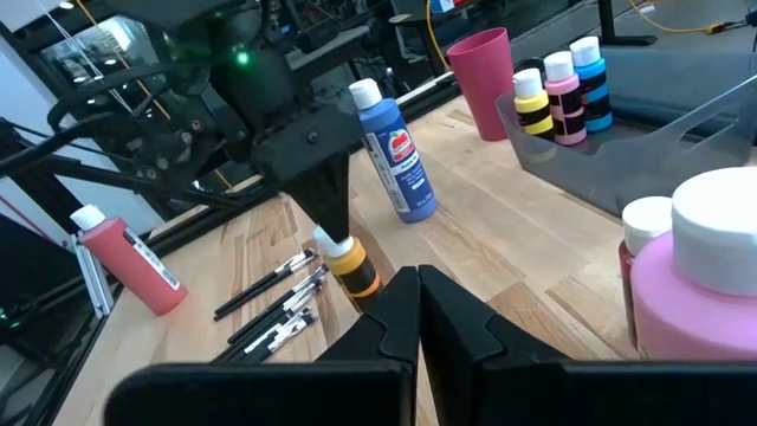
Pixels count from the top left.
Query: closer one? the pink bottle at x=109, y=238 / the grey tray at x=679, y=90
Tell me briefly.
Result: It's the grey tray.
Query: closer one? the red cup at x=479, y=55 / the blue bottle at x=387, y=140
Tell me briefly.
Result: It's the blue bottle.
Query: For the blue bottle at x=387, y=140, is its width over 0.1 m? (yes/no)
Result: no
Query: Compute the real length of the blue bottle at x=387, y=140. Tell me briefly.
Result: About 0.166 m.
